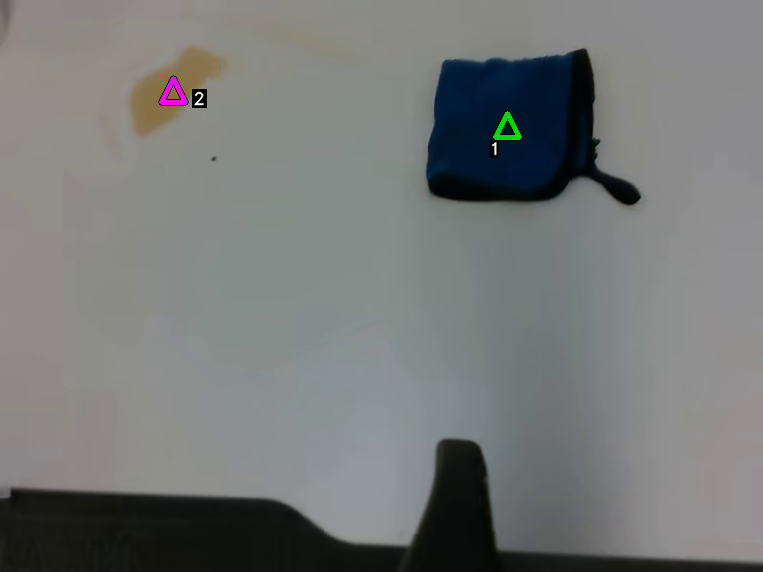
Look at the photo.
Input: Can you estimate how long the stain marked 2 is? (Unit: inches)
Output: About 3 inches
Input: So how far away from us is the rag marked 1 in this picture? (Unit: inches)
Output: About 21 inches
